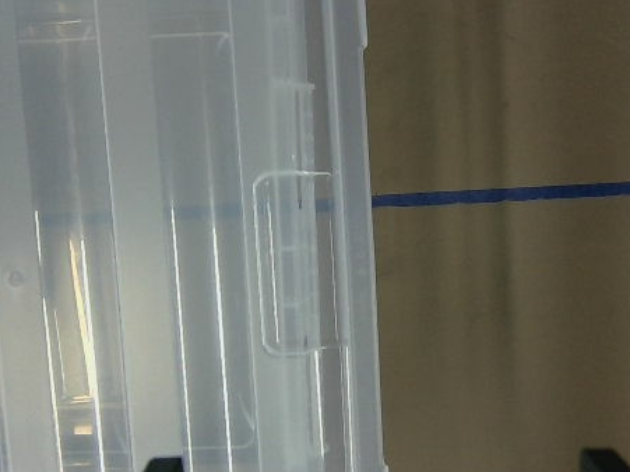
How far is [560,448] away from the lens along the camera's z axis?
49.6 centimetres

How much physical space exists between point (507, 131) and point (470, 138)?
2.8cm

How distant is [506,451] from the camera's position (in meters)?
0.497

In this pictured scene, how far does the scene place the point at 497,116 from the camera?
0.474 metres

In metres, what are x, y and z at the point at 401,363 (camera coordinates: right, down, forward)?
(0.066, 0.097, 0.492)

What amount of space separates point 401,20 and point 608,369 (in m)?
0.304

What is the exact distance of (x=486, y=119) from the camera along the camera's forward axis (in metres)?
0.474

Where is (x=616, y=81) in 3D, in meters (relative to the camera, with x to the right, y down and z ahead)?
(0.221, -0.113, 0.470)

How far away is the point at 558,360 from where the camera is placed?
490mm

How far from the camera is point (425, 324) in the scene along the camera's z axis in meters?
0.489

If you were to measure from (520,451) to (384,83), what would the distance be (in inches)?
11.76

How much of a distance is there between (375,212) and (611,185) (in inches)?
6.94

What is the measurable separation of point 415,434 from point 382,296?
0.363 ft

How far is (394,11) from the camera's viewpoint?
1.534 ft

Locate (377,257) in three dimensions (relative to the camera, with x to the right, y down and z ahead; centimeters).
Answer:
(4.7, 1.6, 48.5)

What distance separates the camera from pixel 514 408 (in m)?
0.494

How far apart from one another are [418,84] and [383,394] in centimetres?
23.4

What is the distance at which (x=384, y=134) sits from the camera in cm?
47.6
